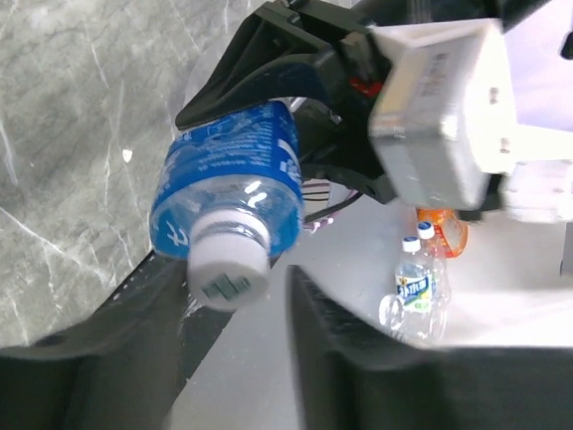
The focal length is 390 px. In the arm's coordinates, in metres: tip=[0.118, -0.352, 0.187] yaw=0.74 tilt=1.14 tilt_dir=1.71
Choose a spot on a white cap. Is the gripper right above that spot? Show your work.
White cap: at (229, 266)
Going straight down, the gripper lands at: (237, 269)
Gap right in the image ≈ -0.014 m
Gap up in the image ≈ 0.004 m
Image right, in the arm's axes = (cos(yaw), sin(yaw)) = (cos(0.74), sin(0.74)) = (0.738, 0.674)
Image up, in the arm's axes = (-sin(yaw), cos(yaw)) = (-0.674, 0.738)
Move = gap right · image right + gap up · image up = -0.014 · (0.738, 0.674) + 0.004 · (-0.674, 0.738) = (-0.013, -0.006) m
Target = tip + move = (0.118, -0.352) + (-0.013, -0.006) = (0.105, -0.358) m
Distance to move = √((-0.013)² + (-0.006)²) = 0.014 m
Lined up (within 0.02 m)? 0.014 < 0.02, so yes
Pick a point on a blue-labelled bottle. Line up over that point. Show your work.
Blue-labelled bottle: at (227, 211)
Going straight down, the gripper lands at: (237, 269)
Gap right in the image ≈ -0.005 m
Gap up in the image ≈ 0.022 m
Image right, in the arm's axes = (cos(yaw), sin(yaw)) = (cos(0.74), sin(0.74)) = (0.738, 0.674)
Image up, in the arm's axes = (-sin(yaw), cos(yaw)) = (-0.674, 0.738)
Move = gap right · image right + gap up · image up = -0.005 · (0.738, 0.674) + 0.022 · (-0.674, 0.738) = (-0.019, 0.013) m
Target = tip + move = (0.118, -0.352) + (-0.019, 0.013) = (0.099, -0.339) m
Distance to move = √((-0.019)² + 0.013²) = 0.023 m
Lined up already (within 0.02 m)? 0.023 ≥ 0.02, so no
